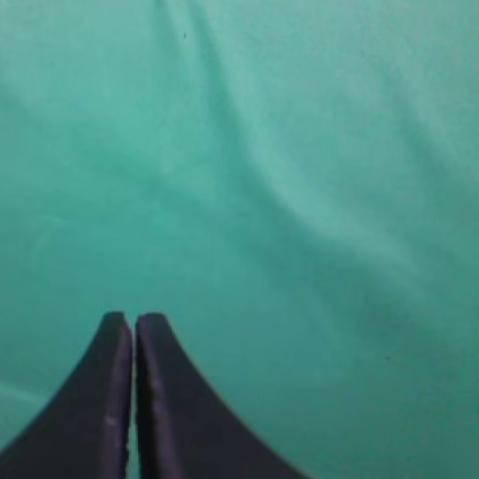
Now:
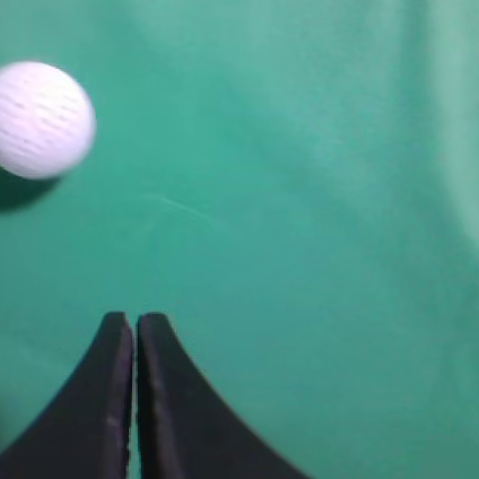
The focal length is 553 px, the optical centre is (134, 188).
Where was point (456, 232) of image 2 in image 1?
[283, 208]
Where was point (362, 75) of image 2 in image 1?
[183, 106]
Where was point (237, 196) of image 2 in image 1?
[109, 208]
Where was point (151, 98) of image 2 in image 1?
[30, 146]
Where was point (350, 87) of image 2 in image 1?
[177, 116]
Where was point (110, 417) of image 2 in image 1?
on the gripper
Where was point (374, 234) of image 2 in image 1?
[221, 221]
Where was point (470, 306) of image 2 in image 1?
[312, 266]
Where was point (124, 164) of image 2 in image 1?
[15, 198]
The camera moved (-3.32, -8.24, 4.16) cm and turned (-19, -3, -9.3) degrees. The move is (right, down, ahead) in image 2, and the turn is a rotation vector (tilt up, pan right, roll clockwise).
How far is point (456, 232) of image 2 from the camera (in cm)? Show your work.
Match in image 1: (283, 208)
Lens distortion: small
Without the rotation = (283, 208) rotated by (19, 3, 9.3) degrees = (331, 48)
Shift in y = 48 − 232 = -184 px
Pixels from centre = 48 − 188 = -140 px
Depth = (focal length × move down − pixels from centre × move ahead) ÷ shift = (553 × (-8.24) − (-140) × 4.16) ÷ (-184) = (-4556.72 − (-582.4)) ÷ (-184) = -3974.32 ÷ (-184) = 21.6 cm
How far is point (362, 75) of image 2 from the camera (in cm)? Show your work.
Match in image 1: (183, 106)
Lens distortion: small
Without the rotation = (183, 106) rotated by (19, 3, 9.3) degrees = (250, -86)
Shift in y = -86 − 75 = -161 px
Pixels from centre = -86 − 188 = -274 px
Depth = (focal length × move down − pixels from centre × move ahead) ÷ shift = (553 × (-8.24) − (-274) × 4.16) ÷ (-161) = (-4556.72 − (-1139.84)) ÷ (-161) = -3416.88 ÷ (-161) = 21.2 cm
